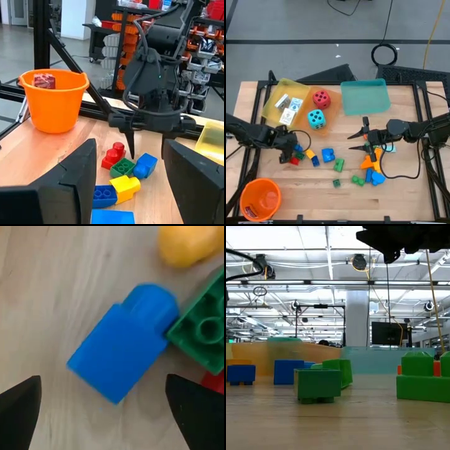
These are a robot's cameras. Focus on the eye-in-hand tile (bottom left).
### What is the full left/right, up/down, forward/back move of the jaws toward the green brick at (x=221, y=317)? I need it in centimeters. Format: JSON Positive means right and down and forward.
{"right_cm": 6, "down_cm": -3, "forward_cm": 1}

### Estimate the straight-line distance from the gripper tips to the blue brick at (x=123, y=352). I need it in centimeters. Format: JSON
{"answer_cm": 2}

